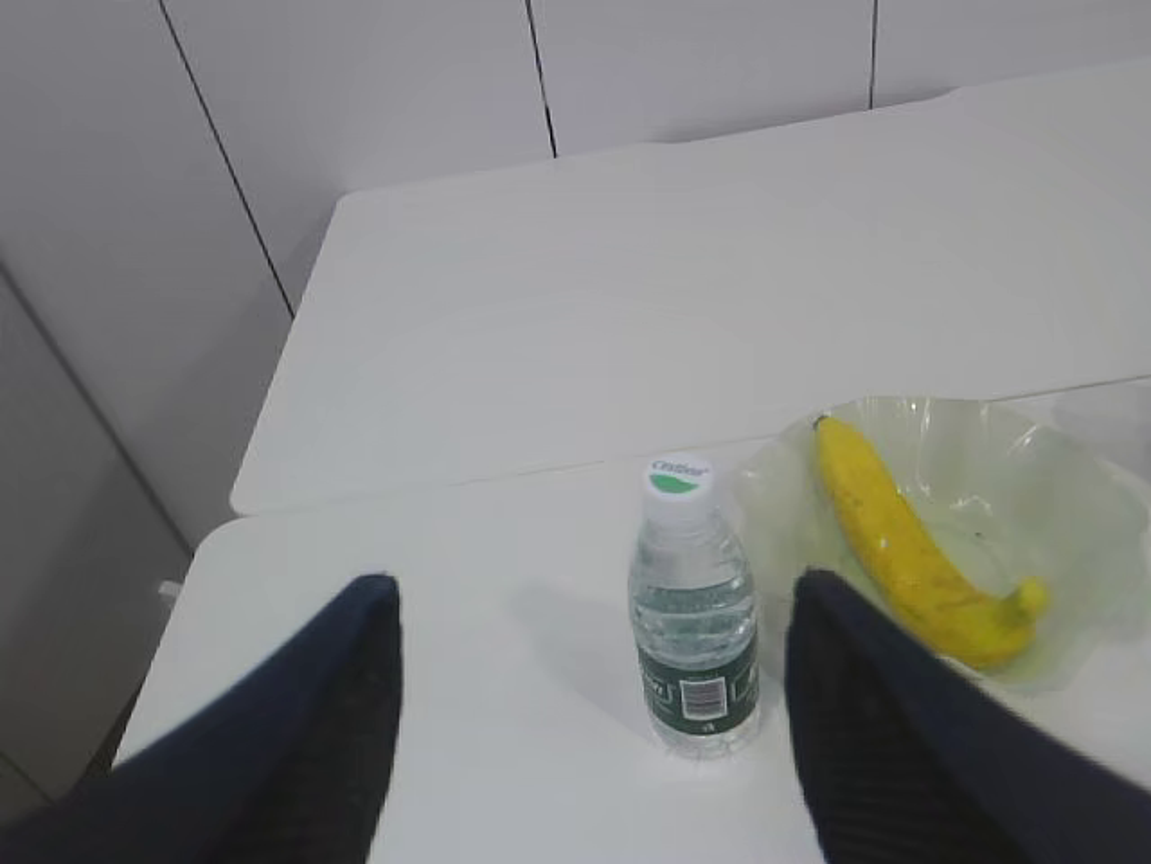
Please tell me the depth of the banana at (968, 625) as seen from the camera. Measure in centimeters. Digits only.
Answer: 43.3
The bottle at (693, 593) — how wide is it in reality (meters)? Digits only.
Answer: 0.055
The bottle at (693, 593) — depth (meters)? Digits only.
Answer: 0.382
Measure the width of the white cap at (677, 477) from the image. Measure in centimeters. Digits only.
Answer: 2.7
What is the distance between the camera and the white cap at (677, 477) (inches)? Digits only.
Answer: 14.1
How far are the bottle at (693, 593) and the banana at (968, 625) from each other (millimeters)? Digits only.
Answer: 151
